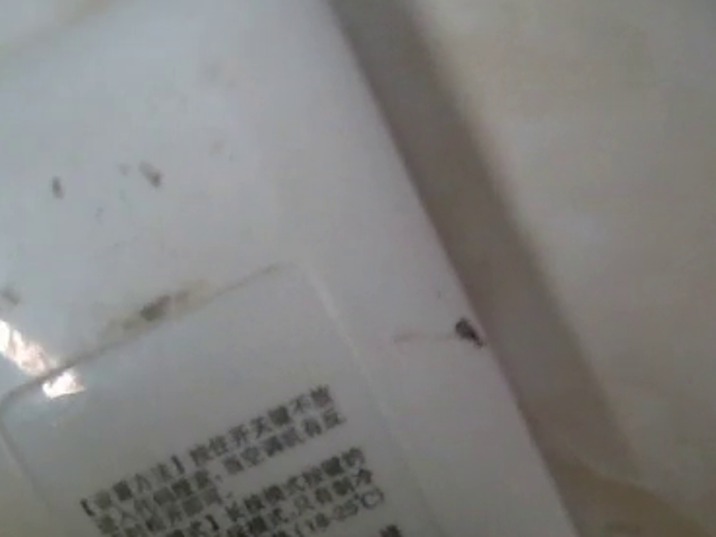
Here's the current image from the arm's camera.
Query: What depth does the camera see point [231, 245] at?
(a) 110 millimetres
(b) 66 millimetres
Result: (b)
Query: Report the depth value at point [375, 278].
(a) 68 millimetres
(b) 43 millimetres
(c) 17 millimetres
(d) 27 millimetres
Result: (a)
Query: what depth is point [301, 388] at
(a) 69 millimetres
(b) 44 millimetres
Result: (a)
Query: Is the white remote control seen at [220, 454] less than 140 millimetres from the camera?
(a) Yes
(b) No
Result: (a)
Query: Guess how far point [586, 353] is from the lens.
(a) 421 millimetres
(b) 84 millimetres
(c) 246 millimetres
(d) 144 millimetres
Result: (b)
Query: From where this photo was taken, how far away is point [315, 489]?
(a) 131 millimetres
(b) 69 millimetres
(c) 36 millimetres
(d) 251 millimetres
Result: (b)
